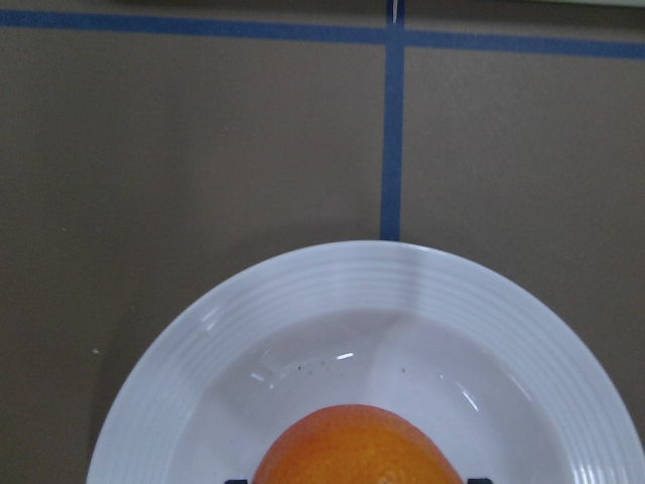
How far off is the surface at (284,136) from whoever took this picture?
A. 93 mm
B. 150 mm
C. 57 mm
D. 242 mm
D.
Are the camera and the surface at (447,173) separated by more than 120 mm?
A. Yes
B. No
A.
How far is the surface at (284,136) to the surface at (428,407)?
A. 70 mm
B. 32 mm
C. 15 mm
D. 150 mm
D.
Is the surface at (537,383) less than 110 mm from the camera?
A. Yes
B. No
B.
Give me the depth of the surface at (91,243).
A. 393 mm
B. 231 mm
B.
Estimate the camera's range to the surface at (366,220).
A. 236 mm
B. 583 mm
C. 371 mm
A.
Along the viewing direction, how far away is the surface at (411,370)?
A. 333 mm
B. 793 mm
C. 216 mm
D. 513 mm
C.
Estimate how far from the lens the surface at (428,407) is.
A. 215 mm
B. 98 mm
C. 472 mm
A.
